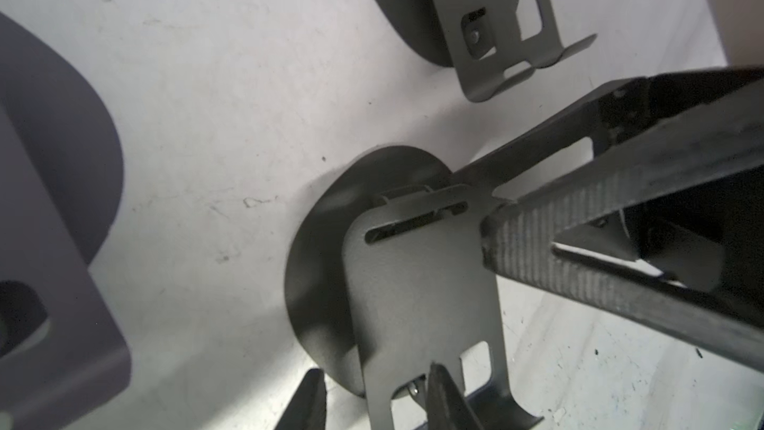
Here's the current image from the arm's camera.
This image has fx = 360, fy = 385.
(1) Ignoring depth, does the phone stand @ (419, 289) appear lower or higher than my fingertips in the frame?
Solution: higher
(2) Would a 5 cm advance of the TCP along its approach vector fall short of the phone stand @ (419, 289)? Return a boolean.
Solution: false
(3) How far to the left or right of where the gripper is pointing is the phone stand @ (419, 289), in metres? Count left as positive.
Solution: -0.018
